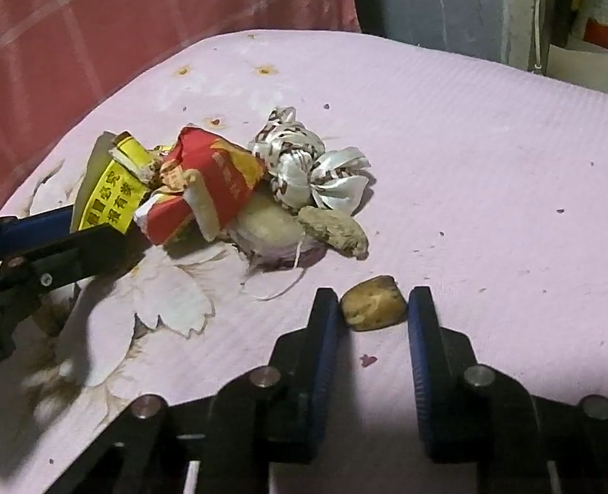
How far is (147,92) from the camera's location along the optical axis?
257mm

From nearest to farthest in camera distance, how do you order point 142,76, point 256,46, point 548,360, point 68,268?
point 548,360 < point 68,268 < point 256,46 < point 142,76

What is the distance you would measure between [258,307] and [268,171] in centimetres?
5.1

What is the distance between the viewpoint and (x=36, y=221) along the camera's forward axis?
15.1cm

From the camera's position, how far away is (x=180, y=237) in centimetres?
16.5

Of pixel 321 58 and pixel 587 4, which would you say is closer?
pixel 321 58

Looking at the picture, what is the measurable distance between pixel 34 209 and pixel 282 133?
177 mm

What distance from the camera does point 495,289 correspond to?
4.49 inches

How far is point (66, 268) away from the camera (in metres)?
0.14

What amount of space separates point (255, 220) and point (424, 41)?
576 mm

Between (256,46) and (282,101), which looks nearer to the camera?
(282,101)

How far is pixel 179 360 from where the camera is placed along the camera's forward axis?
12.2 cm

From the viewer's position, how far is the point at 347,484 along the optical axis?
0.09 meters

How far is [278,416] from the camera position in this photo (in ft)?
0.25

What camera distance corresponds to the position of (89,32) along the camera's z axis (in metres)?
0.26

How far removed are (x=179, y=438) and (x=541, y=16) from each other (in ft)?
2.12

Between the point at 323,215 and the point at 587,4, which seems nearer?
the point at 323,215

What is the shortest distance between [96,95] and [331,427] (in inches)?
13.06

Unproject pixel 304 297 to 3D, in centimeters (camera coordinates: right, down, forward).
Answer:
(0.0, 1.7, 13.5)

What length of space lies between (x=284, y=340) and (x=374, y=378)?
0.100 feet

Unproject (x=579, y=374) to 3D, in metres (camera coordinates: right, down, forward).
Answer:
(0.075, 0.039, 0.087)

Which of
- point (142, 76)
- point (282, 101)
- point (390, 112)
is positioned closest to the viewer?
point (390, 112)

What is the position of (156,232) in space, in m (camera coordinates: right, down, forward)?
(-0.056, -0.004, 0.142)
